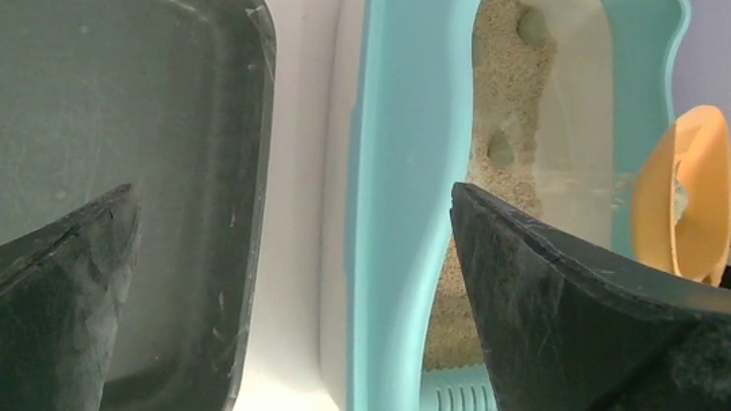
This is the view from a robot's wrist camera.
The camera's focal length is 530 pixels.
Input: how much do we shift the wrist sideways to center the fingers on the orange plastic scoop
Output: Roughly 0.266 m right.
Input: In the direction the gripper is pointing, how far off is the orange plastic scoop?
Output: About 0.085 m, forward only.
